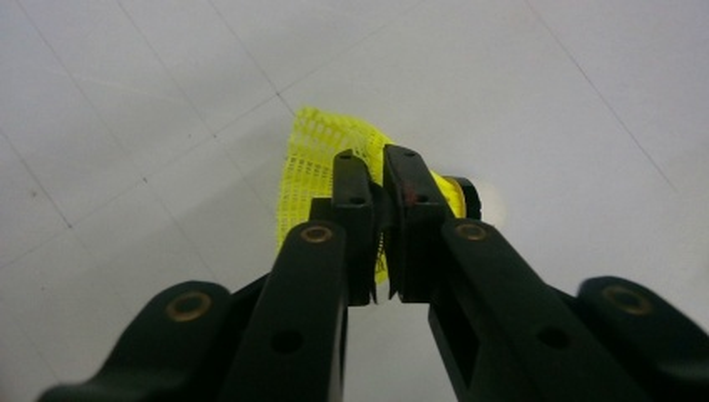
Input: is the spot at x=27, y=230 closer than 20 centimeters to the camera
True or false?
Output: true
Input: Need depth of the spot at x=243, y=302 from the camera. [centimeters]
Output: 6.7 centimeters
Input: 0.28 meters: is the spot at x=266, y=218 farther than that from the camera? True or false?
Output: false
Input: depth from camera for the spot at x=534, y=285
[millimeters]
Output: 63 millimeters
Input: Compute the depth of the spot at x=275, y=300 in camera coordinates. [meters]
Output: 0.061 meters
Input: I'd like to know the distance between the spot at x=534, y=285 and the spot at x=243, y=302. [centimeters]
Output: 5.2 centimeters
